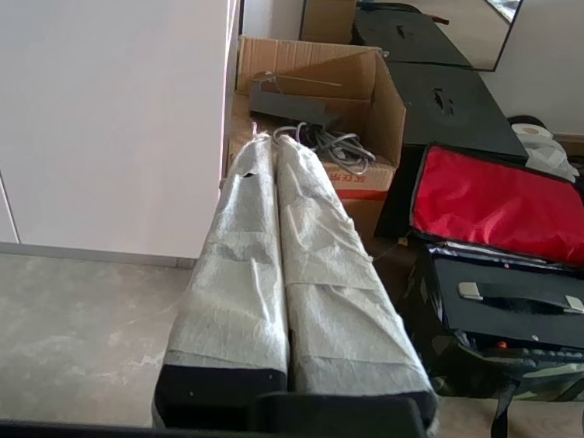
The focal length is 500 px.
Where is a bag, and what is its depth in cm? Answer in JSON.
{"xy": [519, 321], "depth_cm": 76.9}
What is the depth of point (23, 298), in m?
0.937
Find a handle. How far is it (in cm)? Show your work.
Pixel: (488, 293)
Edges: (458, 289), (583, 303)
Span in pixels = sqrt((583 - 458)^2 + (303 - 289)^2) = 126 px
Actual span: about 19.4 cm
Distance = focal length * actual span / span in pixels = 500 * 19.4 / 126 = 77.0 cm
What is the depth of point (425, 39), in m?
1.360
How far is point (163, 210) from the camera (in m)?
0.826
